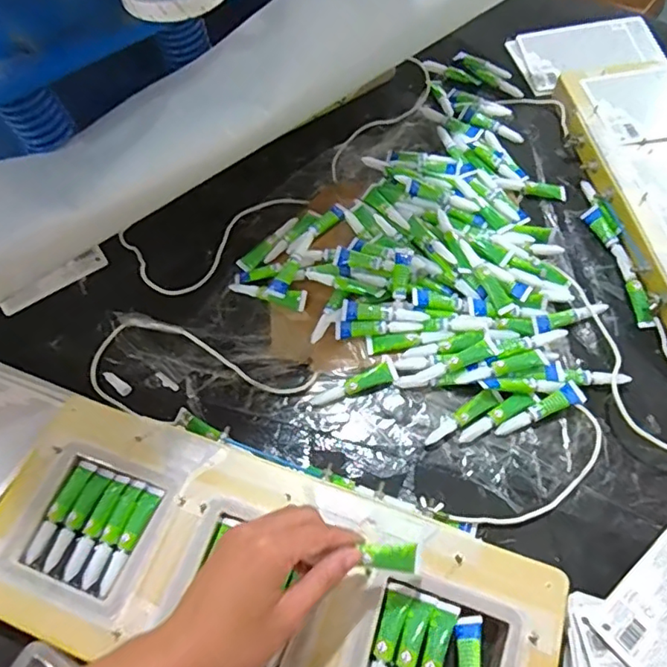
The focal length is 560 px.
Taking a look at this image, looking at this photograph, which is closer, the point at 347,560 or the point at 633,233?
the point at 347,560

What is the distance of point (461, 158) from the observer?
25.46 inches

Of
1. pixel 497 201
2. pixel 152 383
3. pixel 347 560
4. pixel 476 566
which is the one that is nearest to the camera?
pixel 347 560

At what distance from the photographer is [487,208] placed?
59.3 centimetres

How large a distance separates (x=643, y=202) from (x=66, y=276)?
607 millimetres

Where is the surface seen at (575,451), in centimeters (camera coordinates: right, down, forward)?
(20.7, 10.0, 48.3)

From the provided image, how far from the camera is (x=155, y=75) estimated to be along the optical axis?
18.99 inches

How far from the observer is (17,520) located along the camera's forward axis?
1.462ft

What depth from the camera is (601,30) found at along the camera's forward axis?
28.75 inches

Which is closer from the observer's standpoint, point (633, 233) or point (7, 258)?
point (7, 258)

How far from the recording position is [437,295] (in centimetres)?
54.1

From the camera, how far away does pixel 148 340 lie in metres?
0.56

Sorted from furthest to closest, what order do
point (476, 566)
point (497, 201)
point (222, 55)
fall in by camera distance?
1. point (497, 201)
2. point (222, 55)
3. point (476, 566)

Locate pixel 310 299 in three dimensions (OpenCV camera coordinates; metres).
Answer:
(-0.023, -0.034, 0.559)

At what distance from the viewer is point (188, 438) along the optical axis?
18.35 inches

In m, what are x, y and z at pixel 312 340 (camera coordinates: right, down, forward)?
(-0.020, 0.006, 0.537)

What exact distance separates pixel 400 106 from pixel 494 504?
0.49 metres

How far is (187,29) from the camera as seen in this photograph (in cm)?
47.1

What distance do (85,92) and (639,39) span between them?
0.68 metres

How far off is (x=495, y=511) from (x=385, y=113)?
48.6cm

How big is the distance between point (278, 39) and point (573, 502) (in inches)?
18.38

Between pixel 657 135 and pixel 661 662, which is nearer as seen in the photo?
pixel 661 662

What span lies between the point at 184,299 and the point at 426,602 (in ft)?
1.17
